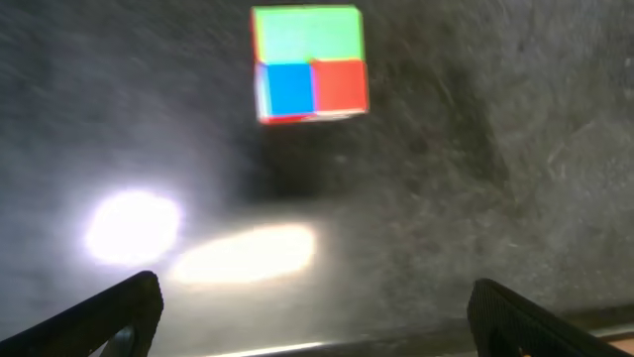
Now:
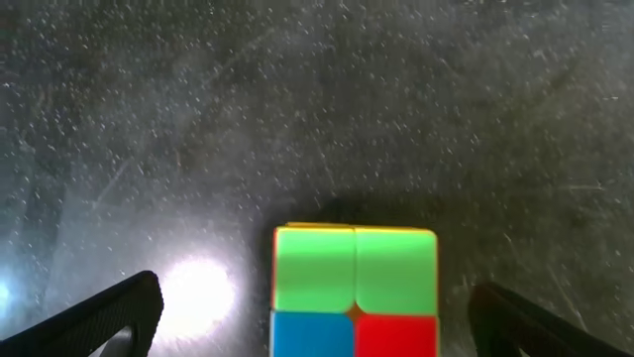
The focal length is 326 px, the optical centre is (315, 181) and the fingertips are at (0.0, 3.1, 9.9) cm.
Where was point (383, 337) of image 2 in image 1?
[332, 75]
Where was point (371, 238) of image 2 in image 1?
[317, 12]
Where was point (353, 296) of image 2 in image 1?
[310, 51]
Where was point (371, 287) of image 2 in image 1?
[321, 43]
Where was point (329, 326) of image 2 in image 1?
[298, 72]
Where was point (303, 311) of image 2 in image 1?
[281, 64]
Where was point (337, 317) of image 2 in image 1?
[302, 65]
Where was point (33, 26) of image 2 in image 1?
out of view
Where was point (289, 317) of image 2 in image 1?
[273, 68]
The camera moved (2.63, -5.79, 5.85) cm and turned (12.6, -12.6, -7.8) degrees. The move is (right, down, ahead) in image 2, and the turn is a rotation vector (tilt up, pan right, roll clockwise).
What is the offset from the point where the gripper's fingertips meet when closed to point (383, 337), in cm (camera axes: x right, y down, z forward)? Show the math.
Match in image 1: (332, 75)
Lens distortion: small
With the camera's turn undone = (332, 75) rotated by (-12.6, 12.6, 7.8) degrees = (413, 156)
Parallax in y = 156 - 337 = -181 px
Pixels from centre = 156 - 181 = -25 px
Depth = (focal length * move down - pixels from centre * move ahead) / parallax = (326 * (-5.79) - (-25) * 5.85) / (-181) = (-1887.54 - (-146.25)) / (-181) = -1741.29 / (-181) = 9.6 cm
Right of the camera = (x - centre x) * depth / focal length = (383 - 315) * 9.6 / 326 = 2.0 cm
Down from the camera = (y - centre y) * depth / focal length = (337 - 181) * 9.6 / 326 = 4.6 cm
From the fingertips = (right, down, depth) - fingertips = (2.0, 4.6, 9.6) - (0.0, 3.1, 9.9) = (2.0, 1.5, -0.3) cm
Would the fingertips close on that exact spot? maybe
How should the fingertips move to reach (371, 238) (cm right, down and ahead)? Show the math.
Match in image 1: (317, 12)
Lens distortion: small
With the camera's turn undone = (317, 12) rotated by (-12.6, 12.6, 7.8) degrees = (404, 98)
Parallax in y = 98 - 238 = -140 px
Pixels from centre = 98 - 181 = -83 px
Depth = (focal length * move down - pixels from centre * move ahead) / parallax = (326 * (-5.79) - (-83) * 5.85) / (-140) = (-1887.54 - (-485.55)) / (-140) = -1401.99 / (-140) = 10.0 cm
Right of the camera = (x - centre x) * depth / focal length = (371 - 315) * 10.0 / 326 = 1.7 cm
Down from the camera = (y - centre y) * depth / focal length = (238 - 181) * 10.0 / 326 = 1.7 cm
From the fingertips = (right, down, depth) - fingertips = (1.7, 1.7, 10.0) - (0.0, 3.1, 9.9) = (1.7, -1.4, 0.1) cm
Would the fingertips close on that exact spot? maybe
